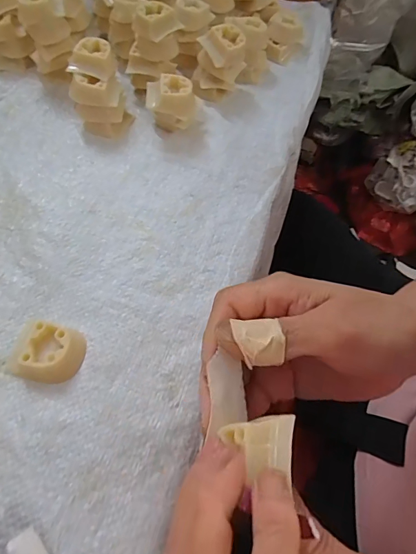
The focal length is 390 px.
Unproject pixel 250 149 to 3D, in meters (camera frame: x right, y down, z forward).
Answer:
(0.040, -0.124, 0.373)

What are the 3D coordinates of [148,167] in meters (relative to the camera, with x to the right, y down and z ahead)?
(-0.056, -0.102, 0.351)

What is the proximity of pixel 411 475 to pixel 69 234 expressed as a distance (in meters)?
0.313

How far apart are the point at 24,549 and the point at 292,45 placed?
0.511m

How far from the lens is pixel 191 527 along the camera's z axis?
0.142m

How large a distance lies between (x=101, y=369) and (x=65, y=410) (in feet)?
0.105

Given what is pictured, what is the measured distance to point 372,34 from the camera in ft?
3.297

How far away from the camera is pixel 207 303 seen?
0.951ft

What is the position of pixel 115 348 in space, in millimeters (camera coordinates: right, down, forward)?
(-64, 48, 268)

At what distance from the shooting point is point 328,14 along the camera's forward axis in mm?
521

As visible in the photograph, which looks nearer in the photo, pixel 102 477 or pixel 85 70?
pixel 102 477

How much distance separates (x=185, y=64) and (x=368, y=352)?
14.90 inches

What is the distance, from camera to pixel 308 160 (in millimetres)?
1289

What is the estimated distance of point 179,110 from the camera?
0.344 m

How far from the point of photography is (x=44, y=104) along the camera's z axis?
381 mm

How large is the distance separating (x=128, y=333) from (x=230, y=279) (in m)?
0.086

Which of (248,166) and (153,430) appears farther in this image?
(248,166)

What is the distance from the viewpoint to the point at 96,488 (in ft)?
0.746

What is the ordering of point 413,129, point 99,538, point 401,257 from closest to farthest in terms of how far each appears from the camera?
1. point 99,538
2. point 413,129
3. point 401,257

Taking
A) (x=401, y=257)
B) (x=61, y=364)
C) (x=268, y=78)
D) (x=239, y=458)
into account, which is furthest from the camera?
(x=401, y=257)

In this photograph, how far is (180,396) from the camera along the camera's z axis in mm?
256

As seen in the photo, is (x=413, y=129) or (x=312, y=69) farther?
(x=413, y=129)

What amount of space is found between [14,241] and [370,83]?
1.088 meters
